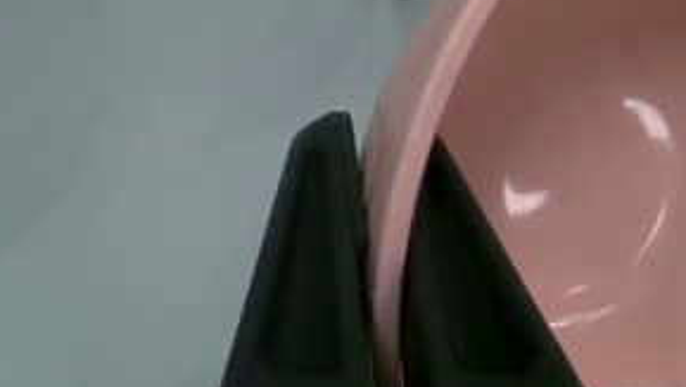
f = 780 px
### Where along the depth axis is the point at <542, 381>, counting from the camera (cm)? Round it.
8 centimetres

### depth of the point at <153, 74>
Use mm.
359 millimetres

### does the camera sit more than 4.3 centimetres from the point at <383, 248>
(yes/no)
Yes

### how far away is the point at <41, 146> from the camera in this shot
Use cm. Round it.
35 centimetres

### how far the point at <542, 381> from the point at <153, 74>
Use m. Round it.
0.31 metres

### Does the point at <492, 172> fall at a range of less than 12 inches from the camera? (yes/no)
Yes

